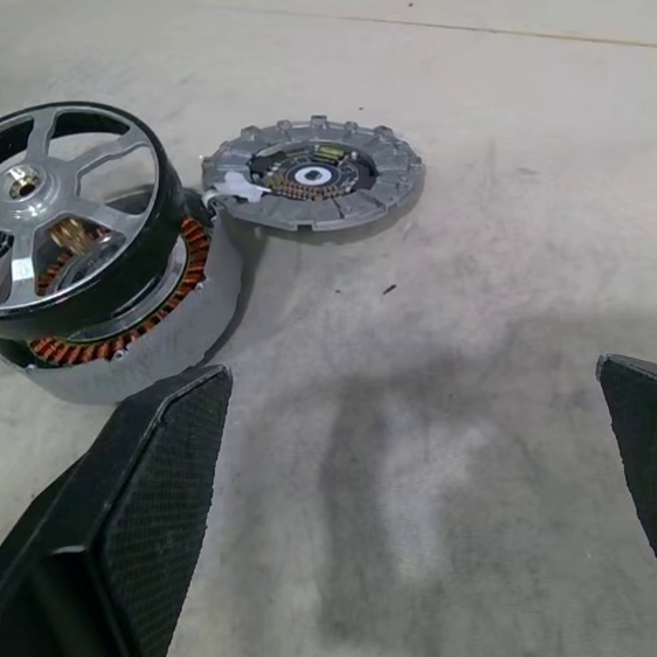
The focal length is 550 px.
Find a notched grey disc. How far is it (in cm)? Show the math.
Pixel: (333, 177)
Edges: (203, 173), (423, 173)
Size in pixels = 423 - 203 = 220 px
True size ≈ 8.8 cm
Depth = focal length * true size / size in pixels = 550 * 8.8 / 220 = 22.0 cm
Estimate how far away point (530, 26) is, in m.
0.262
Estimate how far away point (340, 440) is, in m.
0.157
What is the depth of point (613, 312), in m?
0.164
